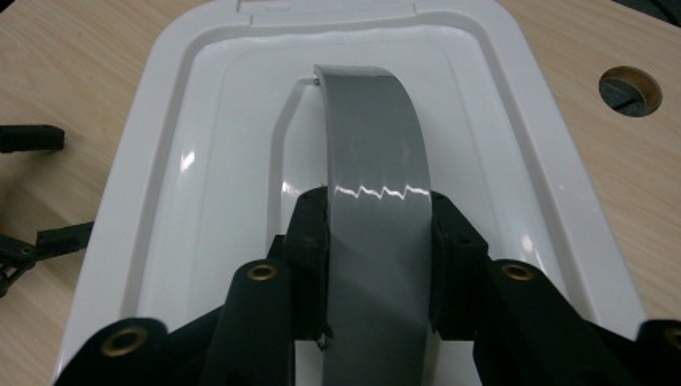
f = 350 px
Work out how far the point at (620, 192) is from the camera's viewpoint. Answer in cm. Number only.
26.8
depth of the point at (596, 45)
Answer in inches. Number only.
12.2
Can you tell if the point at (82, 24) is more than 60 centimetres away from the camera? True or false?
false
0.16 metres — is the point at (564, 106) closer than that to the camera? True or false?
false
